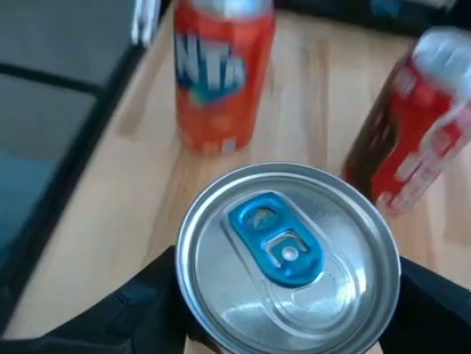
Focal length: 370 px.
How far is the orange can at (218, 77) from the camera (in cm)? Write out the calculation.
Actual span ~ 6.1 cm
Opposite edges: (175, 77), (264, 77)
Span in pixels = 264 - 175 = 89 px
Depth = focal length * actual span / span in pixels = 370 * 6.1 / 89 = 25.4 cm
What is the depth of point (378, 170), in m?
0.26
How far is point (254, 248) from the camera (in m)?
0.09
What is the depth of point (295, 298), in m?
0.08
